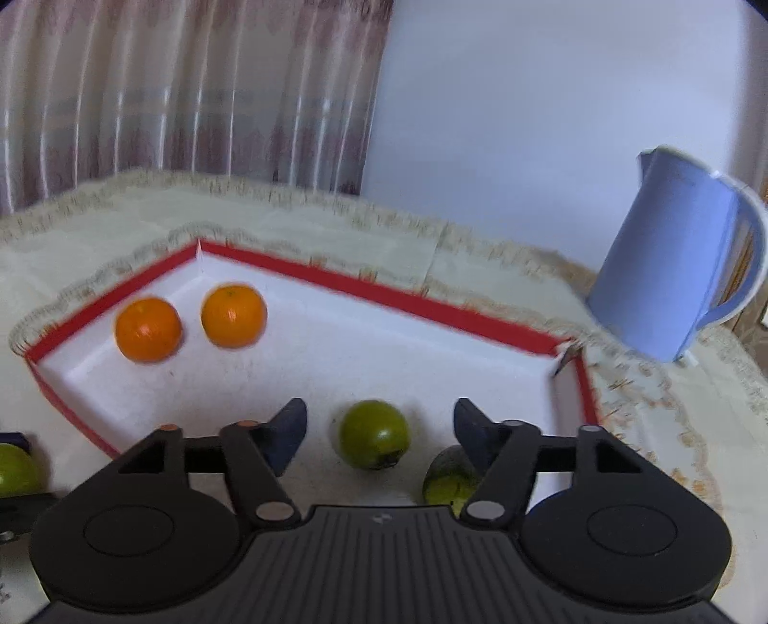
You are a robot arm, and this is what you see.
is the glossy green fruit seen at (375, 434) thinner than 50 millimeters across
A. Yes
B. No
A

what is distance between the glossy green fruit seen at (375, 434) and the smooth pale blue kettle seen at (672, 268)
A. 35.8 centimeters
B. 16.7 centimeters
A

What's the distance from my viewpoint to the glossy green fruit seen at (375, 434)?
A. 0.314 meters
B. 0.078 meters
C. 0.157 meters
C

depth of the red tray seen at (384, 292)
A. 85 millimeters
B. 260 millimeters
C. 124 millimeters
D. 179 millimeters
B

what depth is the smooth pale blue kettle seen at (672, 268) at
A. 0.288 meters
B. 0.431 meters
A

